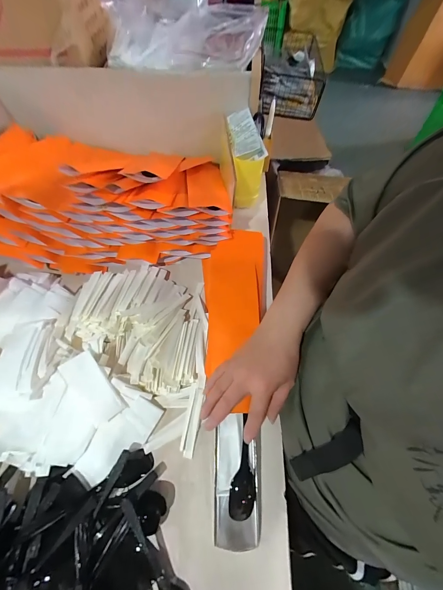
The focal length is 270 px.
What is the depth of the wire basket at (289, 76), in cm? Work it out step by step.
Edges: (293, 32), (293, 119)
Real size ≈ 22.8 cm
Size in the image = 119 − 32 = 87 px
Depth = focal length × real size / size in the image = 270 × 22.8 / 87 = 70.8 cm
